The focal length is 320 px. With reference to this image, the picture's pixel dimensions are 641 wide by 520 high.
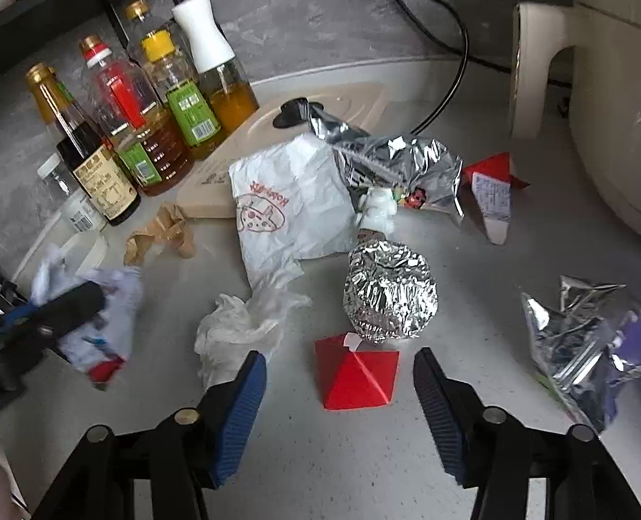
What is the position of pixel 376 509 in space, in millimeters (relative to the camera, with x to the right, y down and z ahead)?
(23, 107, 105)

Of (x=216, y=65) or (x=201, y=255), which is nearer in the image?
(x=201, y=255)

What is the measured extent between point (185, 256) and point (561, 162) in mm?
325

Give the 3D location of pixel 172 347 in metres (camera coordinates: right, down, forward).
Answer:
(-0.104, 0.060, 0.201)

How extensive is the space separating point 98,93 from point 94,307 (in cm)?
30.7

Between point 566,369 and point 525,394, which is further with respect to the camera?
point 525,394

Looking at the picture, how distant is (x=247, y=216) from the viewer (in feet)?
0.697

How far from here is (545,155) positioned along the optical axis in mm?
211

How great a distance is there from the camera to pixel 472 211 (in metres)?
0.190

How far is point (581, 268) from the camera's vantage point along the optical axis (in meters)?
0.142

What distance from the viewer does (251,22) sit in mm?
329

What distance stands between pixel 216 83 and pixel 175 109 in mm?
60

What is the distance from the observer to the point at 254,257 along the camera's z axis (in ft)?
0.677

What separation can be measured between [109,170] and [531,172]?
44.5cm

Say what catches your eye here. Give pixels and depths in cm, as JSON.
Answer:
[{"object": "white printed bag", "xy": [286, 206], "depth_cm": 21.1}, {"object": "foil ball", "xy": [391, 295], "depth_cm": 14.2}, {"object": "red paper pyramid", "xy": [357, 373], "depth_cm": 12.6}, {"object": "crumpled white plastic wrap", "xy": [244, 326], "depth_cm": 17.8}, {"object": "foil wrapper", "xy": [590, 347], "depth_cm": 8.1}]

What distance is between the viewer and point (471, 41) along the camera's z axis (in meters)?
0.259

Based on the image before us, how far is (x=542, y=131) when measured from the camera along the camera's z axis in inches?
9.20

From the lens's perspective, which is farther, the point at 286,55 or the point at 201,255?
the point at 286,55
